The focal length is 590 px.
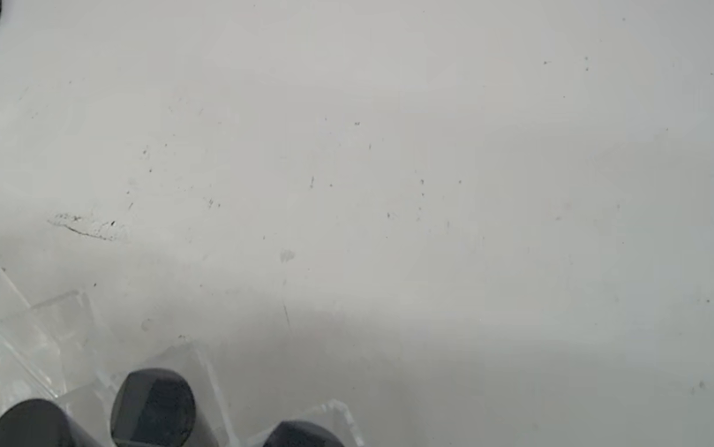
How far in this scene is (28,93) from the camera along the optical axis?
0.963ft

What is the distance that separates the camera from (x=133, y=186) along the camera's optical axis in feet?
0.872

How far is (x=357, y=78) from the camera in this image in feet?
1.036

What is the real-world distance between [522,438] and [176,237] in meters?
0.147

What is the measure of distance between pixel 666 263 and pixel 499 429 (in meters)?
0.099

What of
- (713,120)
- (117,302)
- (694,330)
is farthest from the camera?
(713,120)

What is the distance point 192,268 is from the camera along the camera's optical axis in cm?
24.6

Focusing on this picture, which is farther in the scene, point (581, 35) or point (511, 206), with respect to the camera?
point (581, 35)

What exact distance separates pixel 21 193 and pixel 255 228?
0.383ft

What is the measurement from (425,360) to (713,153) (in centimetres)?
16.7

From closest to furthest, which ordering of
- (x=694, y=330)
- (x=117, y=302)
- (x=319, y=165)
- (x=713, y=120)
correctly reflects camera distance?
(x=117, y=302) → (x=694, y=330) → (x=319, y=165) → (x=713, y=120)

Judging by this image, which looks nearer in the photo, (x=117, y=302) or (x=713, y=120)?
(x=117, y=302)

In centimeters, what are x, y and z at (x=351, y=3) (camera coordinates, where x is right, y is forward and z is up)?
(-0.4, 35.1, 12.3)

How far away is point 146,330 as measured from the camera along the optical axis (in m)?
0.229

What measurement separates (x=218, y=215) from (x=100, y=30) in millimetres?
153

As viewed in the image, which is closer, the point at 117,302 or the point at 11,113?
the point at 117,302

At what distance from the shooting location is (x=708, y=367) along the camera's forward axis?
24.9cm

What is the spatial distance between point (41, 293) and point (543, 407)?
19.6 centimetres

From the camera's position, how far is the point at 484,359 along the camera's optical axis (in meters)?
0.240

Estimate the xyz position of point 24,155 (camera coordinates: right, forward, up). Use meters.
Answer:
(-0.169, 0.270, 0.031)

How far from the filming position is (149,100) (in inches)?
11.70

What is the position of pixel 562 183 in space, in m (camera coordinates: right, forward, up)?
(0.085, 0.288, 0.019)

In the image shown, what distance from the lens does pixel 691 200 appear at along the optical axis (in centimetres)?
29.0
